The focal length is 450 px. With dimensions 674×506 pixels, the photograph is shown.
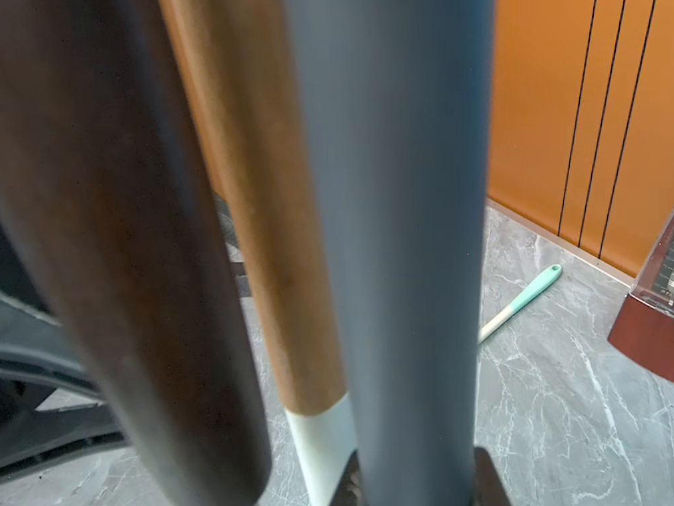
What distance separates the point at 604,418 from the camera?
0.402 meters

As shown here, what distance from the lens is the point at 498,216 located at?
27.28 inches

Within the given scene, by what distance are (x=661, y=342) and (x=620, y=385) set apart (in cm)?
5.9

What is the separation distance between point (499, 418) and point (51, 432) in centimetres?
37.9

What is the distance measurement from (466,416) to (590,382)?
45.1 centimetres

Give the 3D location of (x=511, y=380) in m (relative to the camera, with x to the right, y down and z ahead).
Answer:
(0.184, 0.123, 0.453)

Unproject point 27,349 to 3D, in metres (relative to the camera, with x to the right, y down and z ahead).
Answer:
(-0.069, 0.020, 0.120)

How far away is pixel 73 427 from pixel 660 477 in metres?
0.429

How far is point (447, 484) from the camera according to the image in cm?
7.3

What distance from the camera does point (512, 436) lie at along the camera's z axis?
0.407m

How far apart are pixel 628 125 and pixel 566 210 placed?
0.528 ft

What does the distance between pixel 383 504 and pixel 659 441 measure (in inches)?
17.00

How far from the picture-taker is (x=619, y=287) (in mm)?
531

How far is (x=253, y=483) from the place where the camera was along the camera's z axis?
0.097 m

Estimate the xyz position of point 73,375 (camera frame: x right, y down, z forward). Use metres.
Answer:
(-0.059, 0.026, 0.121)

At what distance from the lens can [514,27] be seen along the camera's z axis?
599 millimetres

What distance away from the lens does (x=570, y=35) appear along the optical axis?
0.525 meters

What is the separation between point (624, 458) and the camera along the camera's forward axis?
1.220 ft
